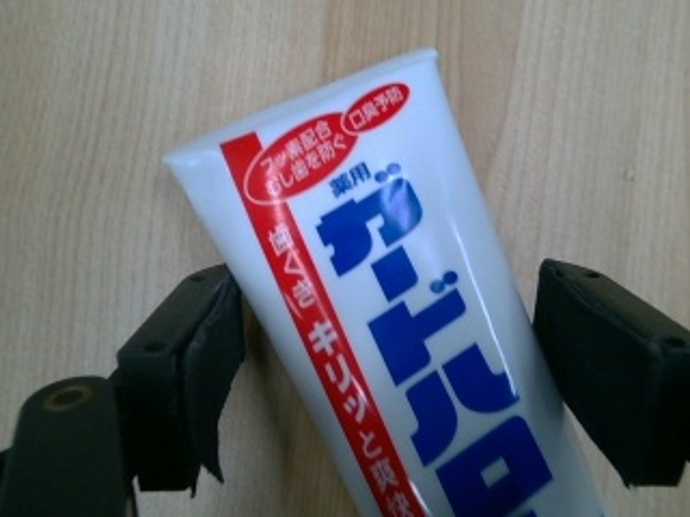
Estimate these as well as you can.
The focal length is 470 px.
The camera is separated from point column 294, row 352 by 8.9 cm.
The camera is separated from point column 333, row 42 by 11.0 cm.
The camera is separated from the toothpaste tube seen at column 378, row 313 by 7.7 cm.
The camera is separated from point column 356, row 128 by 8.6 cm.
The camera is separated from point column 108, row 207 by 10.5 cm.
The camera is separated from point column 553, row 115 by 11.3 cm.
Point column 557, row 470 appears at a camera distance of 8.0 cm.
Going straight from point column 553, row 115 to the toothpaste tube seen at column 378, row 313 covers 7.2 cm.
